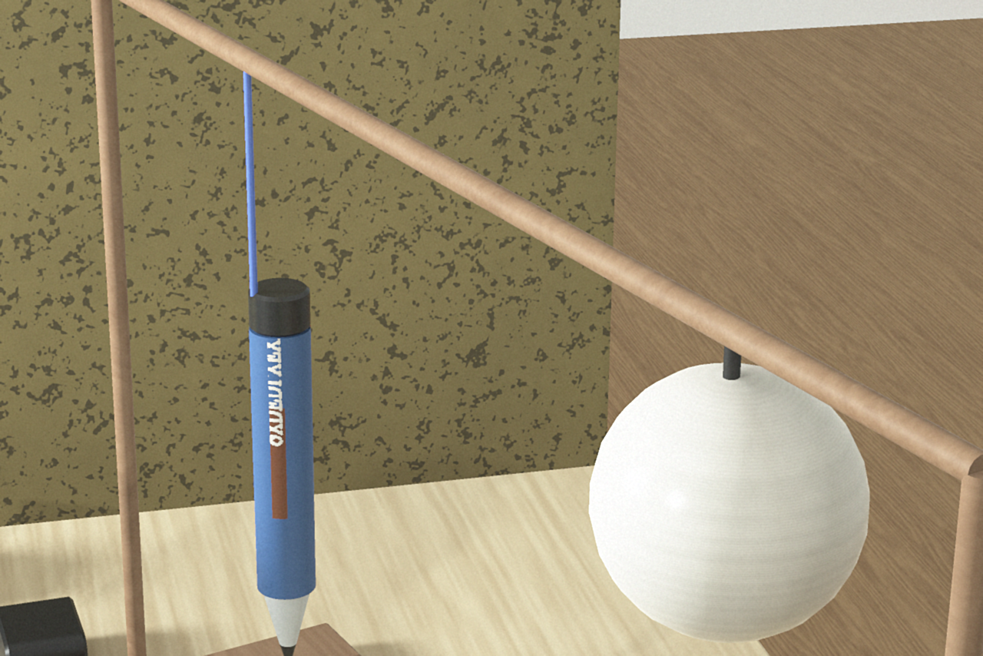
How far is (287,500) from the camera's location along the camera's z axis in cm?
65.9

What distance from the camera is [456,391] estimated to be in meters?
1.04

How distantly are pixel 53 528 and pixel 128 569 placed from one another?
171 millimetres

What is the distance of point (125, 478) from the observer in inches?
29.87

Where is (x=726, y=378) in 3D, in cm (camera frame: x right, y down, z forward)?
(4.5, 1.0, 44.2)

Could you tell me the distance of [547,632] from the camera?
0.86 meters

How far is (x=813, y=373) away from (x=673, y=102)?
444.3 centimetres

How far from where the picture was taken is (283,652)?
686 mm

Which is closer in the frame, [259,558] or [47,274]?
[259,558]

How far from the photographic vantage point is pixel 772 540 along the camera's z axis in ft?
1.41

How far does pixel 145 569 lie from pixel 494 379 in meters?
0.21

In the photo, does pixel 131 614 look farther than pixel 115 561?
No

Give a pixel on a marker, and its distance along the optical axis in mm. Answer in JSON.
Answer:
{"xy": [282, 451], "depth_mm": 653}

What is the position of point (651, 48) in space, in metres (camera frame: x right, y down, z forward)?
(0.362, -0.631, 5.217)

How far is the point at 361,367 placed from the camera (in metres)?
1.02

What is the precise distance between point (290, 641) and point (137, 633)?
116mm

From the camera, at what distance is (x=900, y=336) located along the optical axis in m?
3.63
